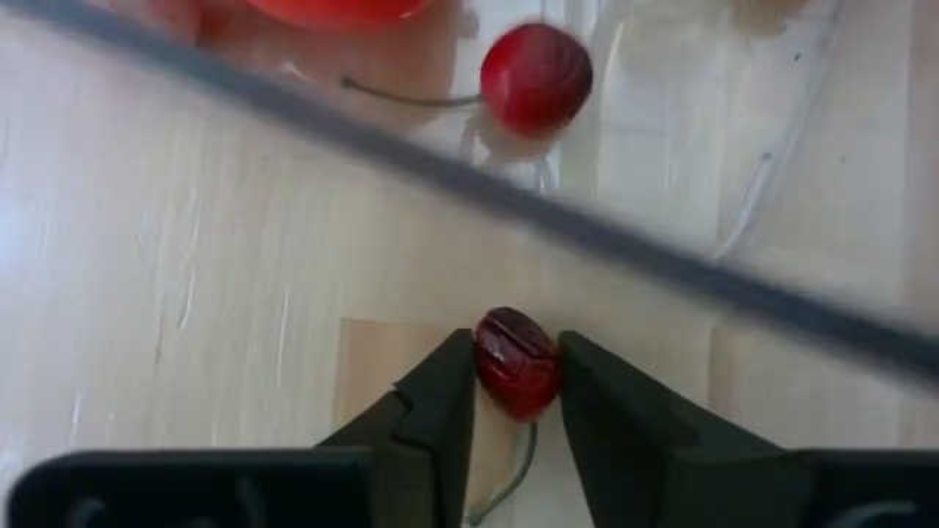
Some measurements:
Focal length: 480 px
Give me the position of the red cherry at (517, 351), taking the gripper's closed fingertip point as the reference, in centimeters along the camera axes (x right, y down, z forward). (-0.2, -0.3, -1.7)
